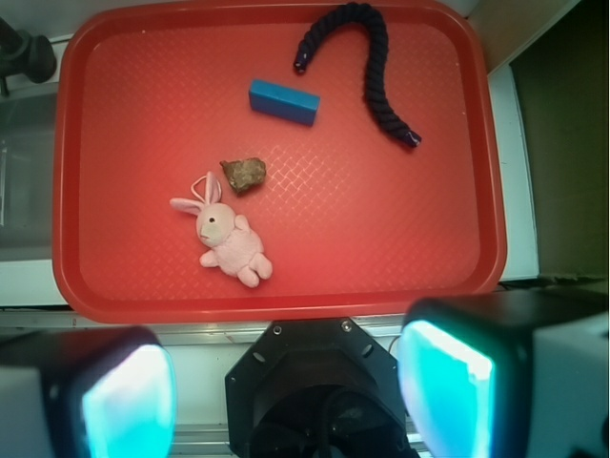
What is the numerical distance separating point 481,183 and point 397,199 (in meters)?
0.080

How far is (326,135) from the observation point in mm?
289

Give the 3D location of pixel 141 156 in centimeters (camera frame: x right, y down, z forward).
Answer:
(-13.5, -7.1, 28.2)

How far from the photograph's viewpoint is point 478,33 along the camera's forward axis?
28.4cm

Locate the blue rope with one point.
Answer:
(377,59)

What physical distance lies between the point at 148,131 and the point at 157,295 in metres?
0.149

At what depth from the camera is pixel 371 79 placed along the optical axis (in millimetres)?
280

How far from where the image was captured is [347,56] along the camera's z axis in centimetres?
29.5

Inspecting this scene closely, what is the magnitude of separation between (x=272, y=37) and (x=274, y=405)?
1.022 ft

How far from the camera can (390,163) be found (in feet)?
0.946

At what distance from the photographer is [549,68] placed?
0.254m

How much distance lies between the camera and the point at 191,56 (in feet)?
0.951

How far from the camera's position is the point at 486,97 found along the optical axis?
279 mm

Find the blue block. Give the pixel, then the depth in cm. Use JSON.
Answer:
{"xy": [284, 101], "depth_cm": 26.3}

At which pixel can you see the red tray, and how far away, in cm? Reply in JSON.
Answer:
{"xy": [457, 230], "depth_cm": 28.6}

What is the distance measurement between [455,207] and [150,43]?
328mm

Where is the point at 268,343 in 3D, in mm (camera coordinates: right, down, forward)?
(-18, 92, 263)
